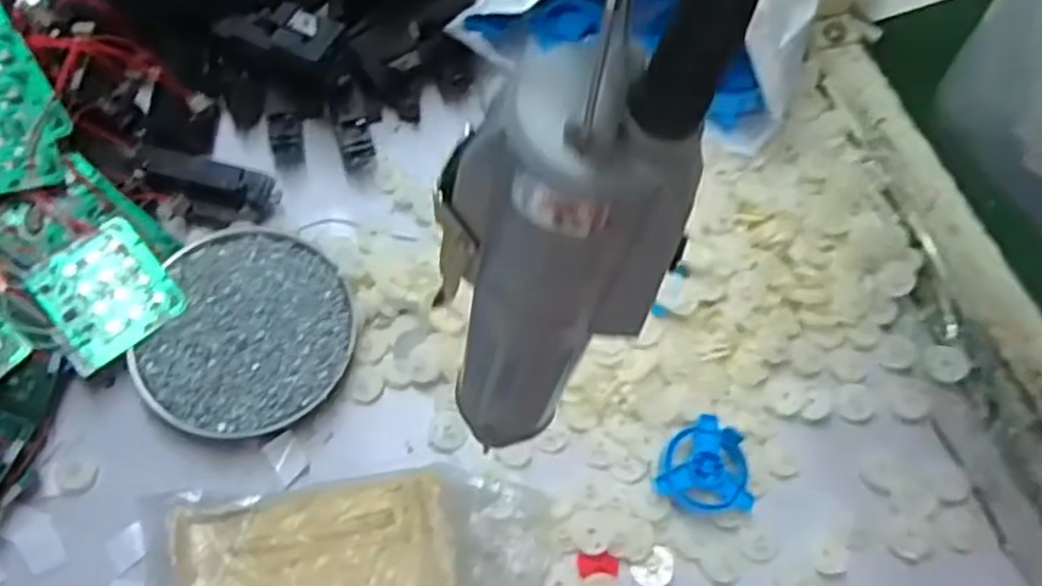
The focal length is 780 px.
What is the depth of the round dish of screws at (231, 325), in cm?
48.4
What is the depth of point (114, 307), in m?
0.470
